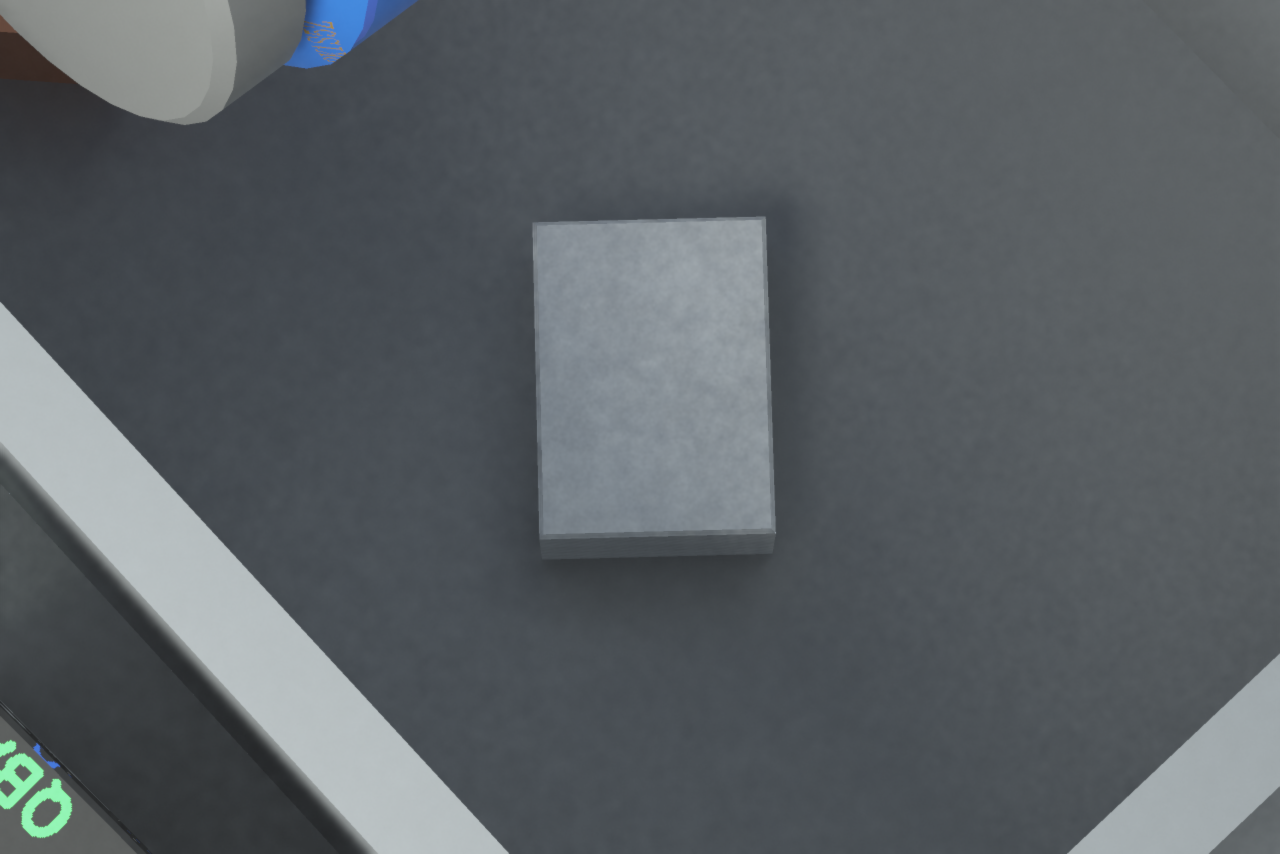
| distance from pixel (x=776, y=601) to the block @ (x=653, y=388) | 1.6 inches |
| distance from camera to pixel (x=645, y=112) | 29.3 inches |
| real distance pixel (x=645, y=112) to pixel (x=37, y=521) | 4.6 inches |
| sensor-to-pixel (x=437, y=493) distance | 28.8 inches |
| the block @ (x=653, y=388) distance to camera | 28.1 inches |
